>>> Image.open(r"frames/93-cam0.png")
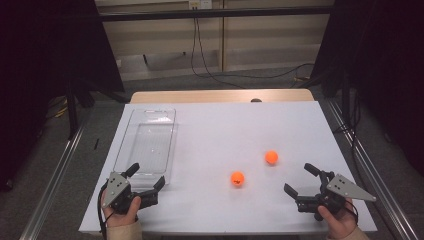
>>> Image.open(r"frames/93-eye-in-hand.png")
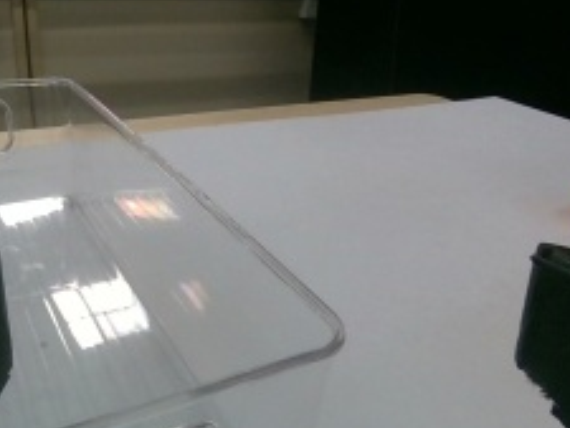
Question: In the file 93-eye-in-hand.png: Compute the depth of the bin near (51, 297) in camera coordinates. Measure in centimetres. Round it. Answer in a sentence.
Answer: From where the picture was taken, the bin near (51, 297) is about 24 cm away.

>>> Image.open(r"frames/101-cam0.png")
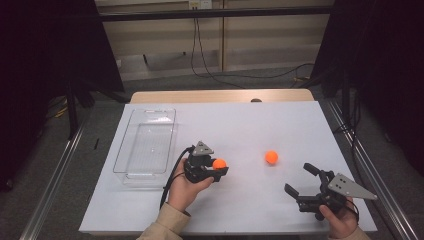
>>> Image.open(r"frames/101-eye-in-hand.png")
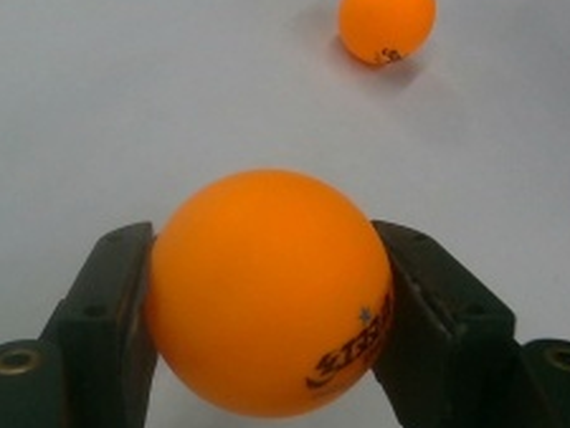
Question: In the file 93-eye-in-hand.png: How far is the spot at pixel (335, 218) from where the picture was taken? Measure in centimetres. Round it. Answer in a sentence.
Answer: The z-distance from the camera to the spot at pixel (335, 218) is 36 cm.

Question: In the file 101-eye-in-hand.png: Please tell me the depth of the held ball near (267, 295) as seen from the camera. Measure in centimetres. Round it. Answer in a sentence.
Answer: The held ball near (267, 295) appears at a camera distance of 7 cm.

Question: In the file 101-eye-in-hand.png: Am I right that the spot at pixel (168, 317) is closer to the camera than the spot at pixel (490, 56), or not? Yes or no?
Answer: Yes.

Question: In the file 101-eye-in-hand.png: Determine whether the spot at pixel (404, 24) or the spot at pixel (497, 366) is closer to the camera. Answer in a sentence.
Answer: Measured from the camera, the closer of the spot at pixel (404, 24) and the spot at pixel (497, 366) is the spot at pixel (497, 366).

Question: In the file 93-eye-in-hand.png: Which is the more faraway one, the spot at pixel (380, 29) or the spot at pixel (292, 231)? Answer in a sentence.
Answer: Comparing how far the spot at pixel (380, 29) and the spot at pixel (292, 231) are from the camera, the farther is the spot at pixel (380, 29).

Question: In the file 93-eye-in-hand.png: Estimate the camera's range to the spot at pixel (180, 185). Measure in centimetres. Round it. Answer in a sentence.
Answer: The camera is separated from the spot at pixel (180, 185) by 19 cm.

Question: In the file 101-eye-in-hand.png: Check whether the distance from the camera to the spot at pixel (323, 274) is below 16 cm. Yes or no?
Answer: Yes.

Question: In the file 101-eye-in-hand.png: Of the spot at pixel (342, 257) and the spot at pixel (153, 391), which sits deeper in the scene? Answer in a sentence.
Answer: Of the spot at pixel (342, 257) and the spot at pixel (153, 391), the one farther from the camera is the spot at pixel (153, 391).

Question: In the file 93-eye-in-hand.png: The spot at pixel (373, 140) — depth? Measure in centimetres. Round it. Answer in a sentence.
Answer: The spot at pixel (373, 140) has a depth from the camera of 51 cm.

